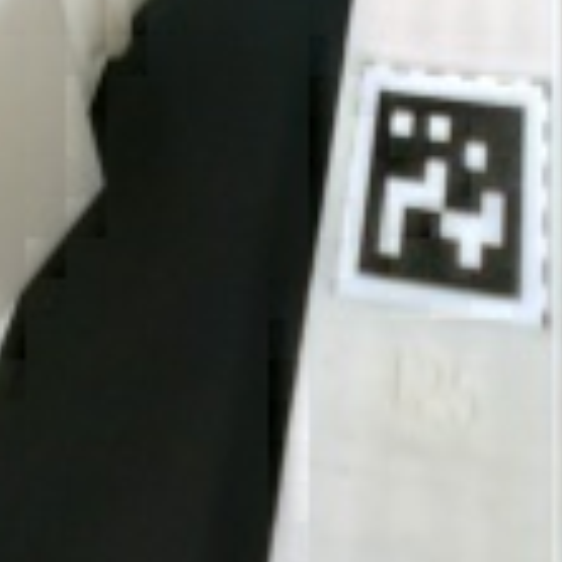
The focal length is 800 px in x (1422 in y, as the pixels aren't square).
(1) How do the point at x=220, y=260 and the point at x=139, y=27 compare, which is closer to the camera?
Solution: the point at x=220, y=260
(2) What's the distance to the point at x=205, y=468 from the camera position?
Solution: 12.7 cm
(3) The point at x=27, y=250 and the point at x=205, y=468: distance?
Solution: 4.2 cm
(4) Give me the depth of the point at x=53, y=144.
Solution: 14.4 cm
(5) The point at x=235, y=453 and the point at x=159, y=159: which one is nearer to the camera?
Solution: the point at x=235, y=453
